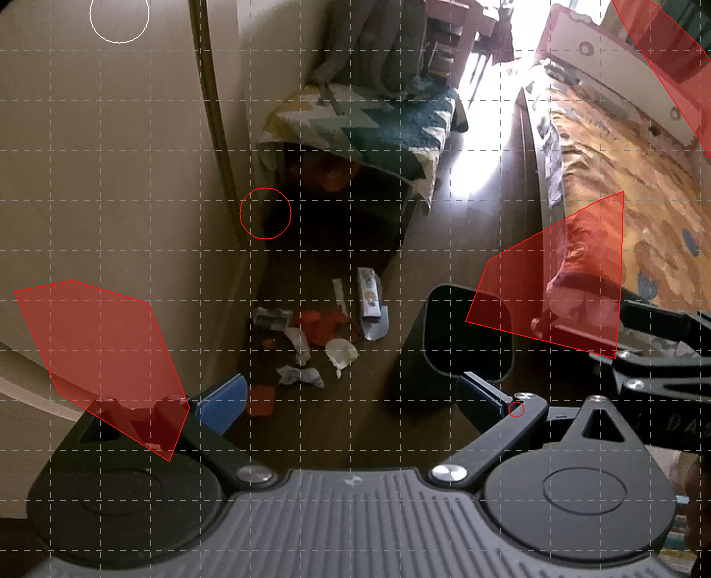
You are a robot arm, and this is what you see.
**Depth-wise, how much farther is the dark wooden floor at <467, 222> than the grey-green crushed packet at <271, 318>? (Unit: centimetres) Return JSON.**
{"result_cm": 28.7}

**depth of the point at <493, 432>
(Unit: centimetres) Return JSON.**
{"result_cm": 7.7}

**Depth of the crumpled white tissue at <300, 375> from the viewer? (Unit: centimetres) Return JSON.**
{"result_cm": 95.7}

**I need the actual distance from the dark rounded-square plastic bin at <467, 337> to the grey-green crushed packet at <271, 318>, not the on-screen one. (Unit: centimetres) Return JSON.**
{"result_cm": 58.1}

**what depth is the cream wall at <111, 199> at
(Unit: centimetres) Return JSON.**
{"result_cm": 34.6}

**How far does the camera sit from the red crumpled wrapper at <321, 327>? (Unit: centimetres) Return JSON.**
{"result_cm": 103.5}

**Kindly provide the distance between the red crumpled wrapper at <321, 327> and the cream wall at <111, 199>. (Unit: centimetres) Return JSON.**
{"result_cm": 75.3}

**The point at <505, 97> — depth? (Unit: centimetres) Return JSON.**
{"result_cm": 197.9}

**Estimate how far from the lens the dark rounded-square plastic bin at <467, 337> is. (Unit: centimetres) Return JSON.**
{"result_cm": 96.1}

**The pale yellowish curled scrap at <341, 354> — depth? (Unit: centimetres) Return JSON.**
{"result_cm": 100.6}

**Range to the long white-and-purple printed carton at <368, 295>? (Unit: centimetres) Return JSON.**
{"result_cm": 107.7}

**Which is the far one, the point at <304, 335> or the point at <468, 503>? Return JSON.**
{"result": "point at <304, 335>"}

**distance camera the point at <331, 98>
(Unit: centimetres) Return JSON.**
{"result_cm": 101.8}

